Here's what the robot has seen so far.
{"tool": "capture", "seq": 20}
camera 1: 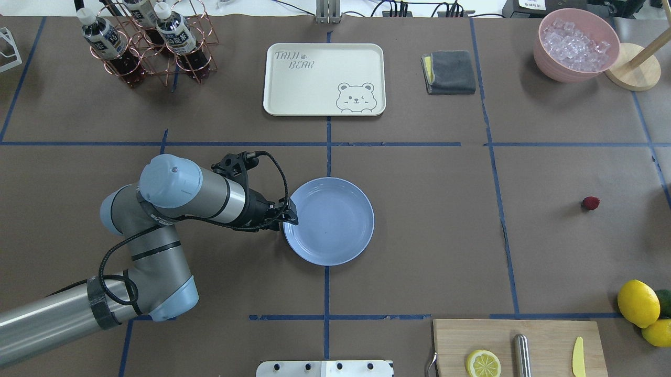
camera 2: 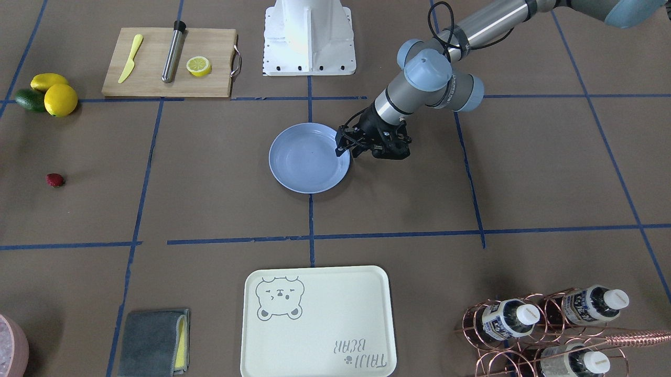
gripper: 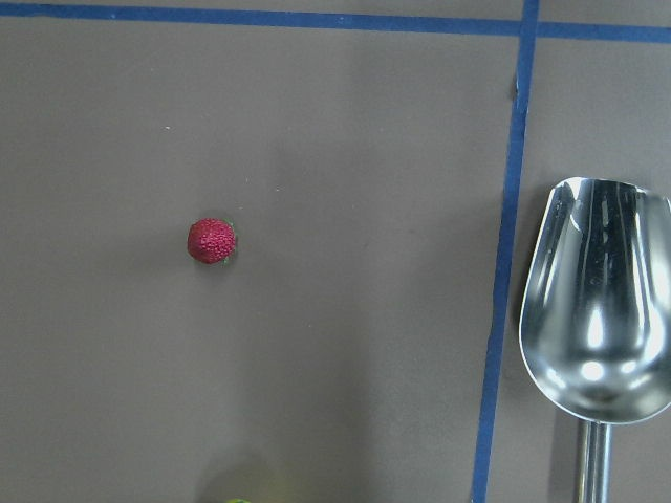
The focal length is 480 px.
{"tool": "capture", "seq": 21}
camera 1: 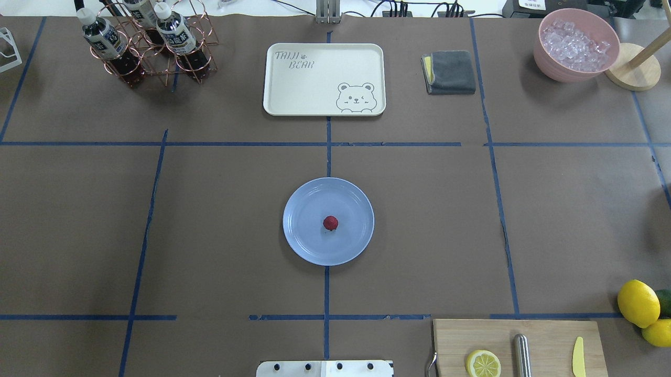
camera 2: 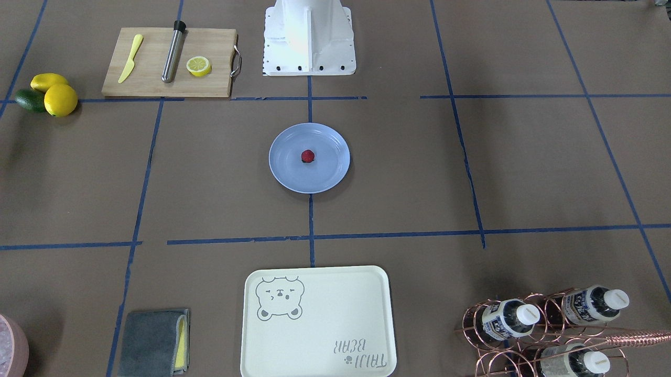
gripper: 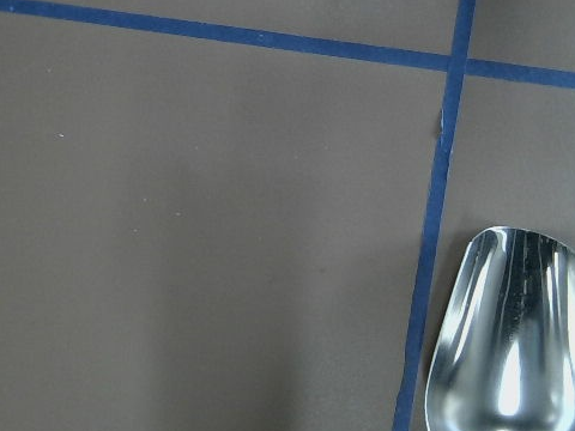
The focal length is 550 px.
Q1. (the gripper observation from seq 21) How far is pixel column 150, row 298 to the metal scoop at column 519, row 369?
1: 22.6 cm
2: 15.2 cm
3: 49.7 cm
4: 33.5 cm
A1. 1

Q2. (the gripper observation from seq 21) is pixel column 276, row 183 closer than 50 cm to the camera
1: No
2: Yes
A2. 2

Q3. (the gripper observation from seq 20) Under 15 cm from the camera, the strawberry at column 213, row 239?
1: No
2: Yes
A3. 1

